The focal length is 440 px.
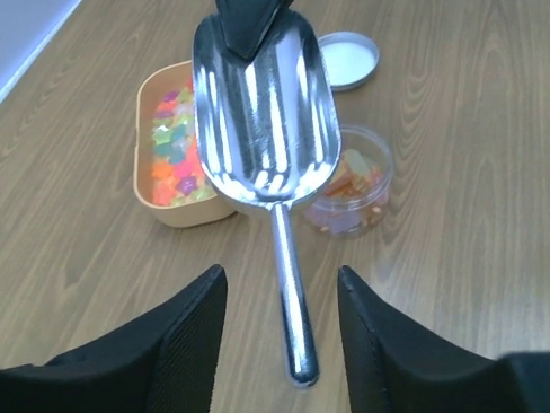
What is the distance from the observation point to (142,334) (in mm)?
90

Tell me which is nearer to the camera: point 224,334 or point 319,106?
point 319,106

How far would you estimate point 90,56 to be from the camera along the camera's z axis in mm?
604

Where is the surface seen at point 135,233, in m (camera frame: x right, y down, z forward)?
(-0.134, 0.026, 0.432)

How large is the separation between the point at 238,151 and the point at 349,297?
3.84 inches

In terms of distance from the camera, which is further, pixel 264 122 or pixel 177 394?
pixel 264 122

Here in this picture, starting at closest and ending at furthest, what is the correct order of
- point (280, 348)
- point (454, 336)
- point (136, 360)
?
point (136, 360)
point (454, 336)
point (280, 348)

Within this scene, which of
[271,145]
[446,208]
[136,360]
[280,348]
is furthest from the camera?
[446,208]

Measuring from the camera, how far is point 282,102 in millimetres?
201

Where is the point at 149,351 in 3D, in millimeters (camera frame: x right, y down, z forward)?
(-22, 26, 79)

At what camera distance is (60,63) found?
24.02 inches

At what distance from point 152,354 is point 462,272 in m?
0.320

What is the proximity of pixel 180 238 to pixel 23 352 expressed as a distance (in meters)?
0.165

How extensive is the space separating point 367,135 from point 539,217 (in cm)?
15.9

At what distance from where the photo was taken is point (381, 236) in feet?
1.240

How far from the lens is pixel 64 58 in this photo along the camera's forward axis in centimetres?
61.6

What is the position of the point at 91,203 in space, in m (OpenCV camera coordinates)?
(-0.188, -0.003, 0.464)

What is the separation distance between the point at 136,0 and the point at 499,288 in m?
0.616

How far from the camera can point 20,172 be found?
1.677 ft

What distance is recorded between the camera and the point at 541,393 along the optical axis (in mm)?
31

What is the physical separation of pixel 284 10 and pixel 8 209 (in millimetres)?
406

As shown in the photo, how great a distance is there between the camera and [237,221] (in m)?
0.416

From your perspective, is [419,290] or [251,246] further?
[251,246]
